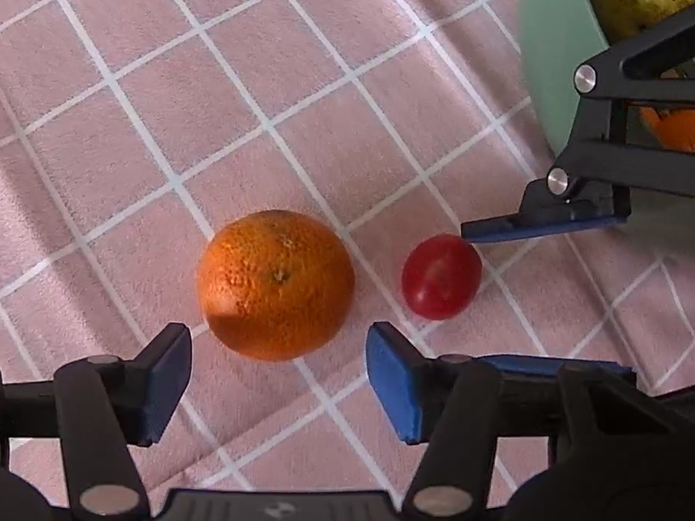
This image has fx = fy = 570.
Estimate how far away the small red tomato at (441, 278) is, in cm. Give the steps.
True size ≈ 2.8 cm
Endpoints: (441, 234), (441, 320)
Size in the image = 320 − 234 = 86 px
Depth = focal length × true size ÷ size in the image = 570 × 2.8 ÷ 86 = 18.6 cm
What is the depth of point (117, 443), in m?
0.074
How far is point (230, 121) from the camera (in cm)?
20.0
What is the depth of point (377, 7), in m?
0.217
